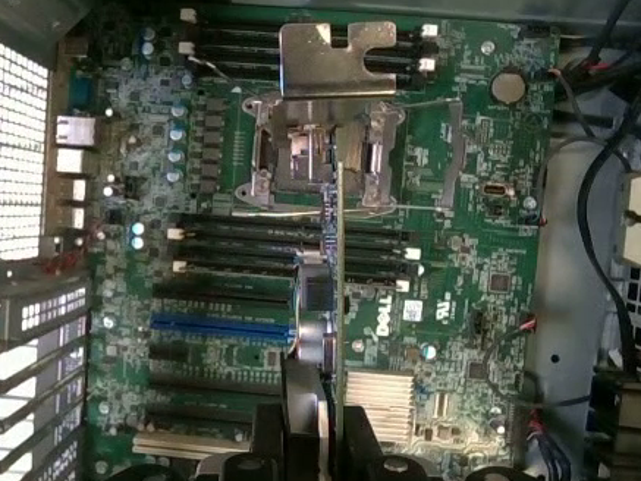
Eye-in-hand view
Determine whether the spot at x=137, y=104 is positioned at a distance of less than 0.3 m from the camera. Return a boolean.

False

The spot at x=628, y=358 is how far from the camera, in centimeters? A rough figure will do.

36 cm

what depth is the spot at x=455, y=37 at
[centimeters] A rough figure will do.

37 cm

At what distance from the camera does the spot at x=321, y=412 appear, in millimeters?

135 mm

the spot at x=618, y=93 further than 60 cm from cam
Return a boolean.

False

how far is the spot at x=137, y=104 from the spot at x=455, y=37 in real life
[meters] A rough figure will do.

0.20 m

